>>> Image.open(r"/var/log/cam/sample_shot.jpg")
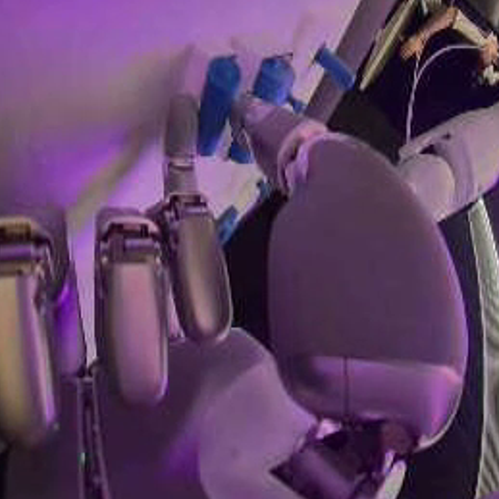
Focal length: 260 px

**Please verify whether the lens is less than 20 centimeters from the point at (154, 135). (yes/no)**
Yes

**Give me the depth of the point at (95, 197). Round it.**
11 centimeters

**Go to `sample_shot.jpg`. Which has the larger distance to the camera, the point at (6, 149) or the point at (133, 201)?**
The point at (133, 201)

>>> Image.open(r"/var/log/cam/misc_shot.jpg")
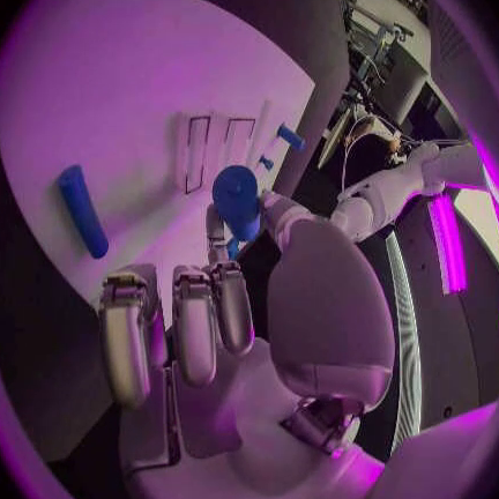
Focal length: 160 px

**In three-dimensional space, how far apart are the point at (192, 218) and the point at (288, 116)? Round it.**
20 centimeters

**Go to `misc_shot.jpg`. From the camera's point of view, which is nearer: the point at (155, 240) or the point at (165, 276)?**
The point at (155, 240)

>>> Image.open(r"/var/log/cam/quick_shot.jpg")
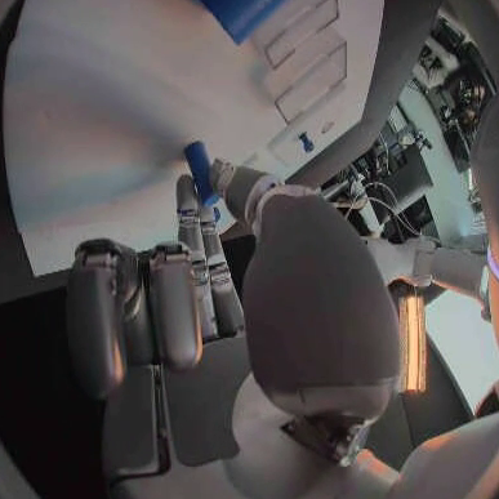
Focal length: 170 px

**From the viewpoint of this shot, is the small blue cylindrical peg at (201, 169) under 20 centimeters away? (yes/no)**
Yes

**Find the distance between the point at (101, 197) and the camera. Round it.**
11 centimeters

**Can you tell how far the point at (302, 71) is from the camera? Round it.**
10 centimeters

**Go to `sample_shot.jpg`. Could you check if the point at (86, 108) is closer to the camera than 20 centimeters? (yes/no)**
Yes

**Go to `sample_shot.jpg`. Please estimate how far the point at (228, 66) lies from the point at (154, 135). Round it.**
5 centimeters

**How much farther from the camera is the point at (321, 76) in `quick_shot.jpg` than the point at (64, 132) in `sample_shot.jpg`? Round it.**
3 centimeters

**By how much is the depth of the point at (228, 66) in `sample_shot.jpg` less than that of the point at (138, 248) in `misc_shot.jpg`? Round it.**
2 centimeters

